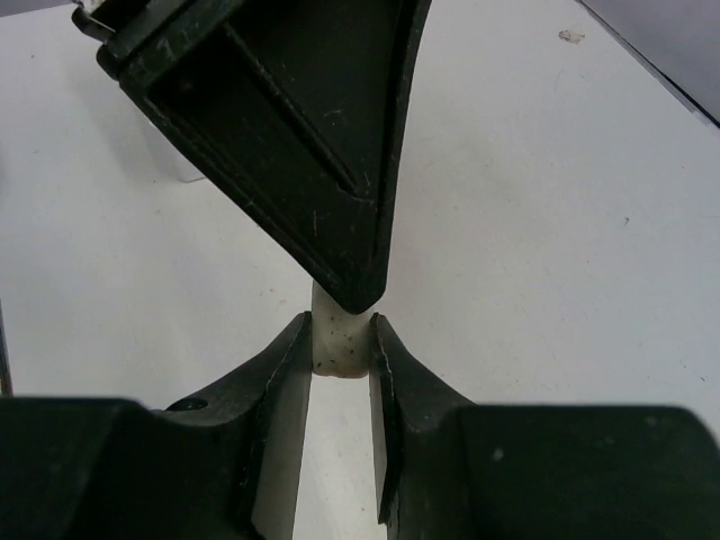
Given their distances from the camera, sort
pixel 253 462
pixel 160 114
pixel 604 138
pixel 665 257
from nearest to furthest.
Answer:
1. pixel 253 462
2. pixel 160 114
3. pixel 665 257
4. pixel 604 138

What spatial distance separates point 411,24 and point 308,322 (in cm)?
8.5

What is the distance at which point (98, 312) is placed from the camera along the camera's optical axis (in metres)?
0.348

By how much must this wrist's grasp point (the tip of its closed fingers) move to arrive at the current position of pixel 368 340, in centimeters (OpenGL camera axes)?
(0.9, -0.4, 0.9)

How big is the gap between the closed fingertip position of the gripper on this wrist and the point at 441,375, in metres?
0.212

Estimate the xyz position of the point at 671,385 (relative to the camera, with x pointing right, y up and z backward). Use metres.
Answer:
(0.247, -0.086, -0.347)

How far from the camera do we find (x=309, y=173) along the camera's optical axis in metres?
0.109

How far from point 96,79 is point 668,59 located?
25.75 inches

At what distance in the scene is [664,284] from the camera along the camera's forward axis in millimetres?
387

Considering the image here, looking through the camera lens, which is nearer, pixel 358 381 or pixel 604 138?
pixel 358 381

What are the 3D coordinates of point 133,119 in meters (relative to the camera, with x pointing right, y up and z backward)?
(-0.227, 0.157, -0.437)

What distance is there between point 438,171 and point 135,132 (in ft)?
0.985

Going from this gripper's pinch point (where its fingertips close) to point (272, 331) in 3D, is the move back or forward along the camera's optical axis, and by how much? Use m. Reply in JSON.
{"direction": "forward", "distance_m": 0.199}

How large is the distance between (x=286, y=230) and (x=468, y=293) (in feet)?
0.934

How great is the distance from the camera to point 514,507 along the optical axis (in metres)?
0.030

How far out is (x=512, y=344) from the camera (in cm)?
35.4

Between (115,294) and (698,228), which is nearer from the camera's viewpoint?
(115,294)

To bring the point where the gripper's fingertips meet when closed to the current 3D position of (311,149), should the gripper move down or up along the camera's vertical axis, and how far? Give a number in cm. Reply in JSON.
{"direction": "up", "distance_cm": 4.7}

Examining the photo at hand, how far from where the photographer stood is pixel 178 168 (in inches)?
16.11

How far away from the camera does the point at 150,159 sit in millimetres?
416

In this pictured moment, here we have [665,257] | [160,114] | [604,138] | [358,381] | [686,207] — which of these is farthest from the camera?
[604,138]

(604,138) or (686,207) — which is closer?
(686,207)

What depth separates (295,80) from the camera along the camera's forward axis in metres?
0.100

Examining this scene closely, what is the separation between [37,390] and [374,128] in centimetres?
34.0

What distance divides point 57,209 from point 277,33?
384 mm

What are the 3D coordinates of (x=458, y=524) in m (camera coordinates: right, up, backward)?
(0.010, -0.025, -0.044)

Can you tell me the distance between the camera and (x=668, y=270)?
1.291 feet
